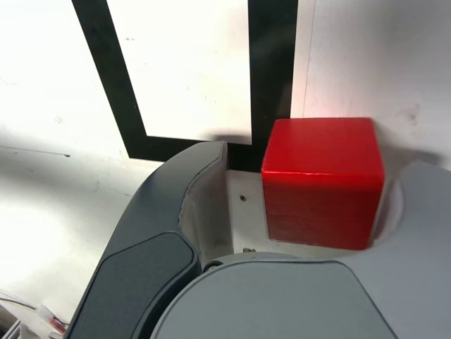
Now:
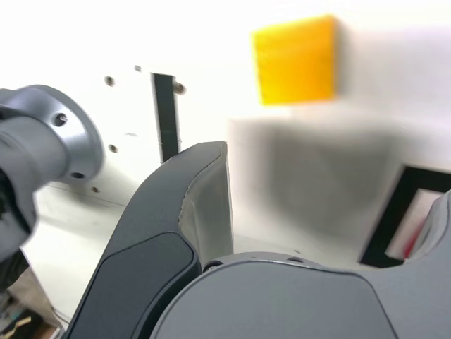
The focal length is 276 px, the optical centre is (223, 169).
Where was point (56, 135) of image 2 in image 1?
out of view
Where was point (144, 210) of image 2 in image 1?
on the gripper
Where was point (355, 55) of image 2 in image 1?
out of view
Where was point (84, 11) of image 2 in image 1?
out of view
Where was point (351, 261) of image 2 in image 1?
[123, 155]
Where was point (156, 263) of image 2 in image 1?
on the gripper
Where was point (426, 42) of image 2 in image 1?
out of view
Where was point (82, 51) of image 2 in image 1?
out of view
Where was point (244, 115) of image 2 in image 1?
out of view
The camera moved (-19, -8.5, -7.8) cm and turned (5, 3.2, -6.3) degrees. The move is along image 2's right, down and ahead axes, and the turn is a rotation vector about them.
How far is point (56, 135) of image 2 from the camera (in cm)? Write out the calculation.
Same point in image 1: out of view, so can't triangulate
Depth by eye ~ 24.6 cm
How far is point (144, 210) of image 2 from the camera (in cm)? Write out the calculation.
Same point in image 1: it moves with the camera, so can't triangulate
Depth by eye ~ 8.4 cm
